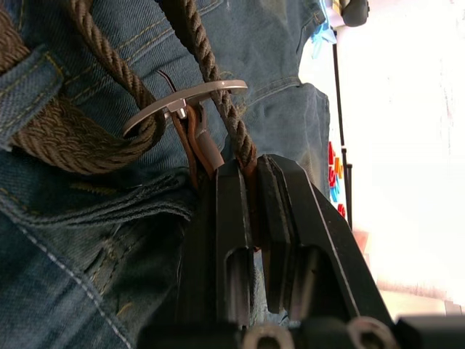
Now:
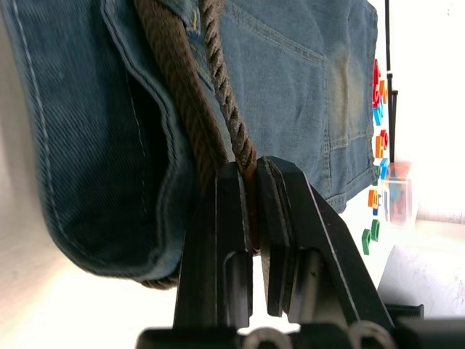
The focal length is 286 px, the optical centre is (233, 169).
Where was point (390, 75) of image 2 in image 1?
[344, 150]
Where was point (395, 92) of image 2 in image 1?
[350, 166]
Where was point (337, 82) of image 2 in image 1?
hidden
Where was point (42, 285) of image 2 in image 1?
out of view
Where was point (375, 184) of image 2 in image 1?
hidden
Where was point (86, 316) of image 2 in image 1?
out of view
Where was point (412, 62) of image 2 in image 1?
[363, 139]
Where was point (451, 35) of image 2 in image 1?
[395, 119]
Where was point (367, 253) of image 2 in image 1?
hidden
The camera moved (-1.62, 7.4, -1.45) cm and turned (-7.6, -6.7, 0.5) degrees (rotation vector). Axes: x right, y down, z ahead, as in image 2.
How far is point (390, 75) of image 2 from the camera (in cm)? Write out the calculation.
In image 1: (344, 150)
Lens distortion: small
Without the rotation = (344, 150) rotated by (7.6, 6.7, -0.5) degrees = (387, 108)
Disparity in y = 108 - 75 = 33 px
Pixels from centre = 108 - 169 = -61 px
Depth = (focal length * move down - pixels from centre * move ahead) / disparity = (286 * 7.4 - (-61) * (-1.45)) / 33 = (2116.4 - 88.45) / 33 = 2027.95 / 33 = 61.5 cm
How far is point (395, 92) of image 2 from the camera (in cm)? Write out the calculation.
In image 1: (350, 166)
Lens distortion: small
Without the rotation = (350, 166) rotated by (7.6, 6.7, -0.5) degrees = (393, 125)
Disparity in y = 125 - 92 = 33 px
Pixels from centre = 125 - 169 = -44 px
Depth = (focal length * move down - pixels from centre * move ahead) / disparity = (286 * 7.4 - (-44) * (-1.45)) / 33 = (2116.4 - 63.8) / 33 = 2052.6 / 33 = 62.2 cm
